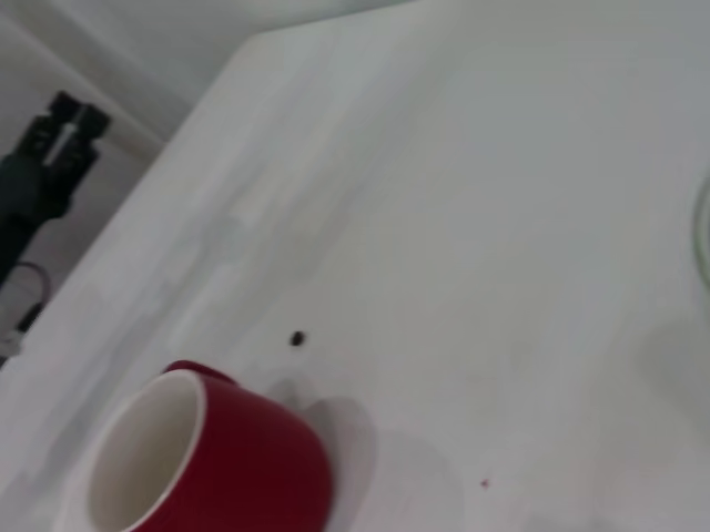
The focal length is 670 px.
### Checking: how far is pixel (614,195) from my camera right now? Report lengths in inches. Number only.
11.8

### how far is pixel (377,145) from pixel (190,163) in real life
Report lengths in inches. Number only.
11.8

### Where along the depth axis is pixel (342,289), counting from the camera? Report lengths in inches. Number only.
15.6

### Pixel (6,449) or pixel (427,427): which one is nearer the camera?
pixel (427,427)

### From the camera, how far is pixel (377,145)? Report lengths in inches. Number only.
18.1

### What is the depth value of pixel (190,163)? Report lengths in inches. Number only.
27.2

